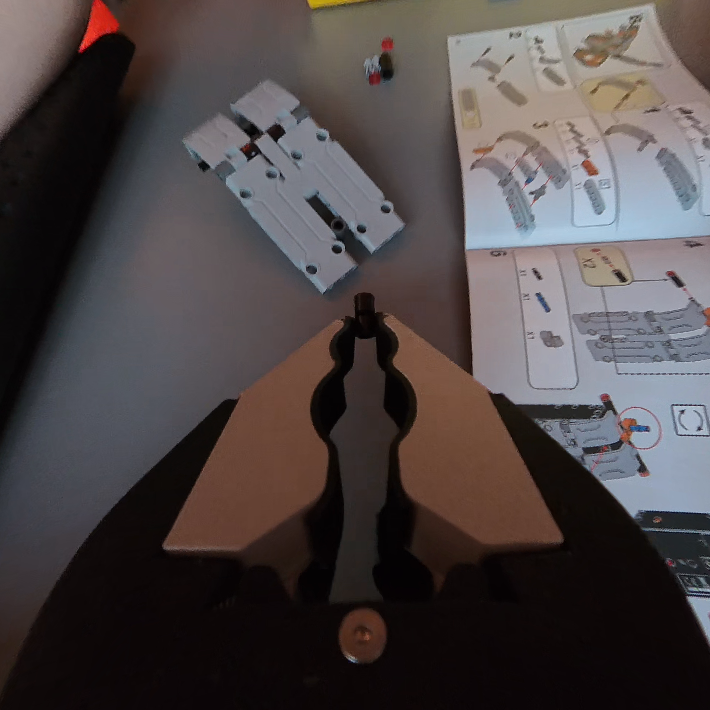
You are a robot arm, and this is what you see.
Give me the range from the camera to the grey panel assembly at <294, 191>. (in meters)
0.197

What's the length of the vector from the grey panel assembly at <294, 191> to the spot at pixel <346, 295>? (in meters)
0.056

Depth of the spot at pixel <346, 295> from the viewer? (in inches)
7.8

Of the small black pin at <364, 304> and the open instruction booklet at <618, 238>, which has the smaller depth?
small black pin

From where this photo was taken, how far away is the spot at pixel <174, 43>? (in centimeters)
32.8

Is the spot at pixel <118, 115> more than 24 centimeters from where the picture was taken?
yes

